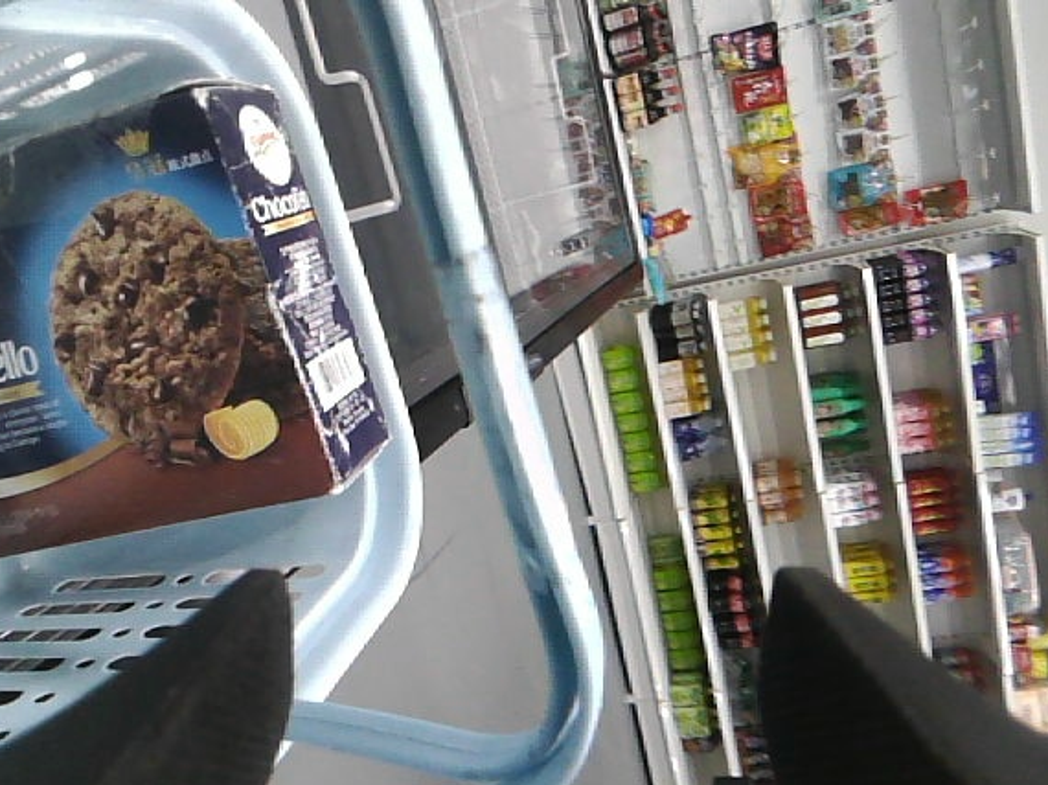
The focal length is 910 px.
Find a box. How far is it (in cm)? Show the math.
Pixel: (168, 368)
Edge pixels: (107, 116), (183, 519)
Size in pixels = √((183 − 107)² + (519 − 116)²) = 410 px
True size ≈ 12.3 cm
Distance from the camera = focal length × true size / size in pixels = 910 × 12.3 / 410 = 27.3 cm
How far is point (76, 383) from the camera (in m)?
0.28
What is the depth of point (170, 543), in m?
0.34
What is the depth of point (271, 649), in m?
0.10
